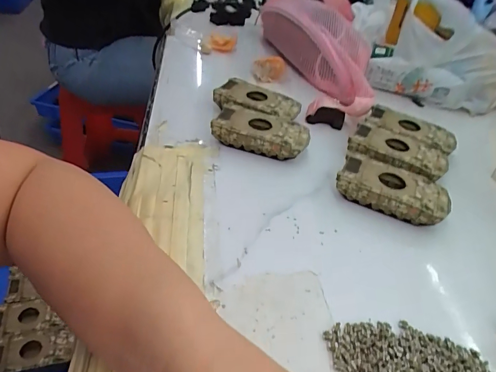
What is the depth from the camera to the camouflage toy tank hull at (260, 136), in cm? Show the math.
Edges: (211, 120), (307, 146)
Actual size parallel to the image plane ≈ 10.4 cm
Apparent size = √((307 − 211)² + (146 − 120)²) = 99 px
Focal length ≈ 380 px
Depth = focal length × actual size / apparent size = 380 × 10.4 / 99 = 39.9 cm
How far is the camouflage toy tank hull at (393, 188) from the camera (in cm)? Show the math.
Edges: (338, 172), (450, 211)
Actual size parallel to the image plane ≈ 11.0 cm
Apparent size = √((450 − 338)² + (211 − 172)²) = 119 px
Depth = focal length × actual size / apparent size = 380 × 11.0 / 119 = 35.1 cm
